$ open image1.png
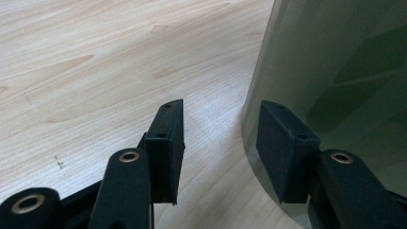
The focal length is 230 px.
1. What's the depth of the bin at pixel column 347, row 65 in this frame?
about 7.6 cm
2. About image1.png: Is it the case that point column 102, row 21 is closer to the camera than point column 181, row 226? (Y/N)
N
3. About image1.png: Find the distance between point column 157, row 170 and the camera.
about 7.8 cm
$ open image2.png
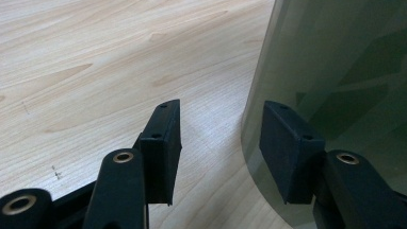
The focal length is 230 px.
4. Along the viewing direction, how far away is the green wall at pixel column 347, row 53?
about 8.7 cm
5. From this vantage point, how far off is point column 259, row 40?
about 26.2 cm
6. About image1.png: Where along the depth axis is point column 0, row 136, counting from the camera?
about 16.3 cm
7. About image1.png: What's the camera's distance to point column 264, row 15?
about 28.1 cm
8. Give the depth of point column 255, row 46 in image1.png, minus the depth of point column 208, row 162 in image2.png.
7.4 cm
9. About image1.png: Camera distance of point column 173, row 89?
about 20.3 cm
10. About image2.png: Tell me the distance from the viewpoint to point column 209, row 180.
about 16.4 cm
